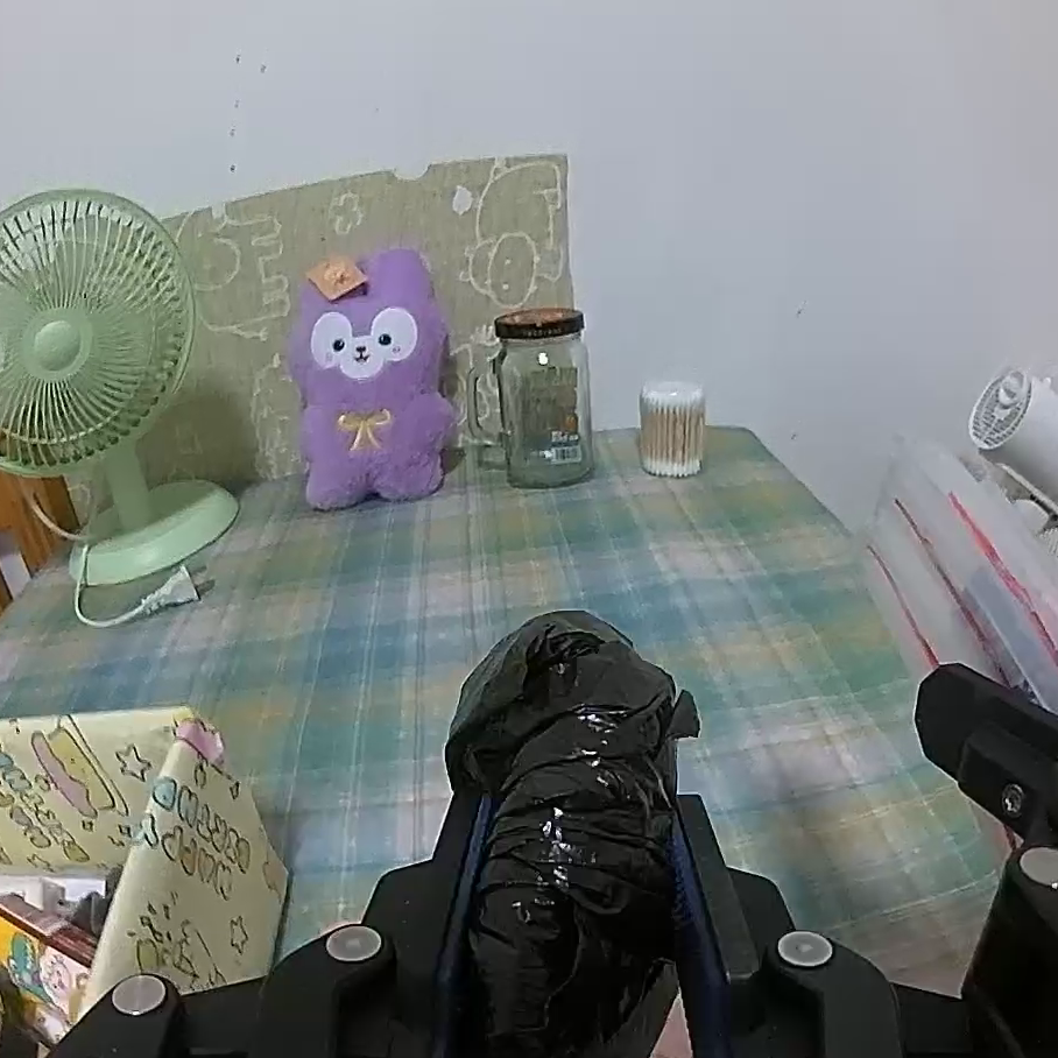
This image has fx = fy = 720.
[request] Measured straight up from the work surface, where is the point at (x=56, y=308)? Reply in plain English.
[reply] Measured up from the work surface, the point at (x=56, y=308) is at 23.3 cm.
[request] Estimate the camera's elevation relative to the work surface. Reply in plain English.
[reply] The lens's height over the work surface is 23.8 cm.
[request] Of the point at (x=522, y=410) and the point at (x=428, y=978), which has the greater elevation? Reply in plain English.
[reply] The one that's higher is the point at (x=428, y=978).
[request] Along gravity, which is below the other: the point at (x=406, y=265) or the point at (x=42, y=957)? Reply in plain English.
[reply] The one that's lower is the point at (x=42, y=957).
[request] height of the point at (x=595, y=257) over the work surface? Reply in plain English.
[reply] Relative to the work surface, the height of the point at (x=595, y=257) is 17.5 cm.
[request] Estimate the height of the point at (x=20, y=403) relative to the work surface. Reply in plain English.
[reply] Relative to the work surface, the height of the point at (x=20, y=403) is 17.6 cm.
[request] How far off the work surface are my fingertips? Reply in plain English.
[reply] The tool tip's height over the work surface is 13.5 cm.
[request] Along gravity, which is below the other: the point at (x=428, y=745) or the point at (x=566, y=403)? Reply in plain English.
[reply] Of the point at (x=428, y=745) and the point at (x=566, y=403), the point at (x=428, y=745) is lower.
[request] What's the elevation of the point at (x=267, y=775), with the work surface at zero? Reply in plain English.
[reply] Relative to the work surface, the height of the point at (x=267, y=775) is 0.0 cm.
